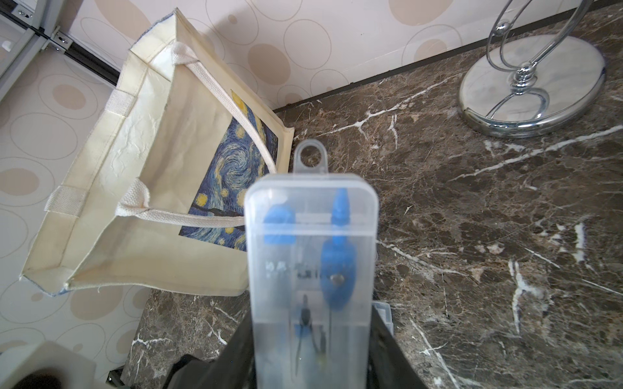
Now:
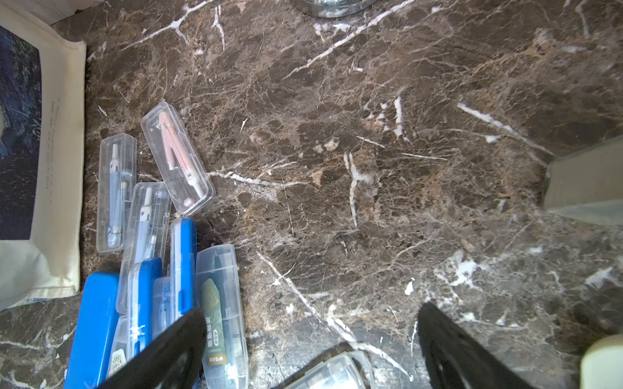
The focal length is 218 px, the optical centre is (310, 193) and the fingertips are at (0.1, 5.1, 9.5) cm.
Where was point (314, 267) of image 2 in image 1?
[467, 354]
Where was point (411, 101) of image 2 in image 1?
[598, 230]
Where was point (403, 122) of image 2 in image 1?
[586, 249]
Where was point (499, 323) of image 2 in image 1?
out of view
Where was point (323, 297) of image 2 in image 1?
[474, 385]
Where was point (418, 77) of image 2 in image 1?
[609, 209]
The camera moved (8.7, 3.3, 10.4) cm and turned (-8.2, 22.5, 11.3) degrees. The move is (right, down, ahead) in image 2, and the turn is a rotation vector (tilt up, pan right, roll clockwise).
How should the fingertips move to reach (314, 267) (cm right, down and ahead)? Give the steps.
Same point in image 1: (467, 354)
Lens distortion: small
With the camera's turn undone = (467, 354) rotated by (8.2, -22.5, -11.3) degrees = (373, 270)
Parallax in x = 373 − 314 = 59 px
Pixels from centre = 373 − 310 = 63 px
Depth = (focal length × move right − pixels from centre × move ahead) / parallax = (218 × 8.7 − 63 × 10.4) / 59 = (1896.6 − 655.2) / 59 = 1241.4 / 59 = 21.0 cm
Right of the camera ≈ 0.4 cm
Down from the camera ≈ 6.7 cm
Offset = (right, down, depth) − fingertips = (0.4, 6.7, 21.0) − (0.1, 5.1, 9.5) = (0.3, 1.6, 11.5) cm
Between the fingers? no
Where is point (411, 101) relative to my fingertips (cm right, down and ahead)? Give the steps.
Same point in image 1: (598, 230)
Lens distortion: small, but non-square pixels can throw off triangulation
Depth by eye ≈ 21.7 cm
Right of the camera ≈ 10.1 cm
Down from the camera ≈ -8.5 cm
Offset = (right, down, depth) − fingertips = (10.1, -8.5, 21.7) − (0.1, 5.1, 9.5) = (10.0, -13.6, 12.2) cm
Between the fingers? no
